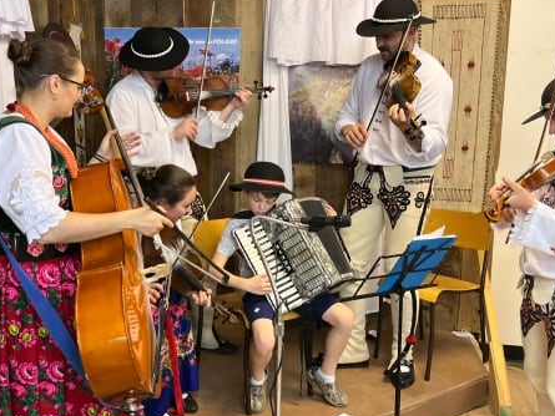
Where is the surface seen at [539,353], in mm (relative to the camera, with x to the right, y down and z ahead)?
(971, 540, 2282)

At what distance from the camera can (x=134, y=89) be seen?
2.75m

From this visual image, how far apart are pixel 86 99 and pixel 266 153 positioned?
1.70 m

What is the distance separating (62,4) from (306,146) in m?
1.57

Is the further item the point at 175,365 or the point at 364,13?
the point at 364,13

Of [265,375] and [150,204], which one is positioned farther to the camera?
[265,375]

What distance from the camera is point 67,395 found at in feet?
5.25

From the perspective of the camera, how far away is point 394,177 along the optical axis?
281 centimetres

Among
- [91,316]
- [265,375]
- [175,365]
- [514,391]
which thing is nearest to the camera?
[91,316]

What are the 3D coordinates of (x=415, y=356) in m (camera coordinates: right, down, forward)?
(0.74, 0.80, 3.28)

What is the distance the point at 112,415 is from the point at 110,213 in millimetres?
572

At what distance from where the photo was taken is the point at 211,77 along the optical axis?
122 inches

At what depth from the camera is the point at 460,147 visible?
3.49m

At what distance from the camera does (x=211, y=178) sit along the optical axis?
3628mm

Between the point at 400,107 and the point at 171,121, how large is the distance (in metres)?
1.06

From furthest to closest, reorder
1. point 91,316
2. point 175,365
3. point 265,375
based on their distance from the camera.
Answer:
point 265,375, point 175,365, point 91,316

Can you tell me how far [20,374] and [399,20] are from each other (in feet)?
6.68

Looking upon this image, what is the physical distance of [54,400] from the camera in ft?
5.20

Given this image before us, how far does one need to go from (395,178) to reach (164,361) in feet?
4.40

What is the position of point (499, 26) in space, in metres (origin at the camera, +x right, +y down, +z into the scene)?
(1.21, -0.99, 3.34)

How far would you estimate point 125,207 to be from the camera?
1598 millimetres

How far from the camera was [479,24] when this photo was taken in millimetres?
3346
